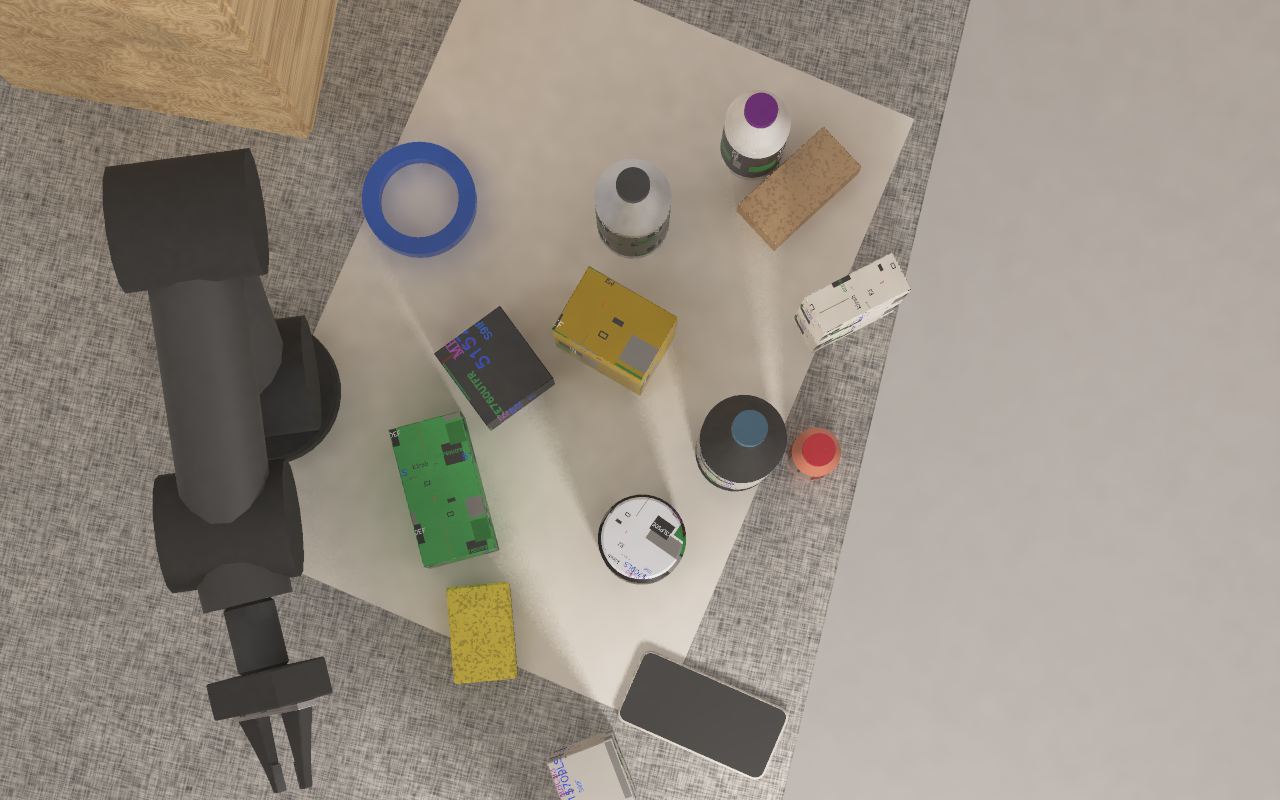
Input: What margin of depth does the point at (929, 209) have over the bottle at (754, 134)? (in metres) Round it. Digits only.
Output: 0.9
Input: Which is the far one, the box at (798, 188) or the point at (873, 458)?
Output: point at (873, 458)
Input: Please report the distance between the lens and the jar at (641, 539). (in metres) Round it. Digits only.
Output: 2.2
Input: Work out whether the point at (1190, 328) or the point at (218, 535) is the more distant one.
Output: point at (1190, 328)
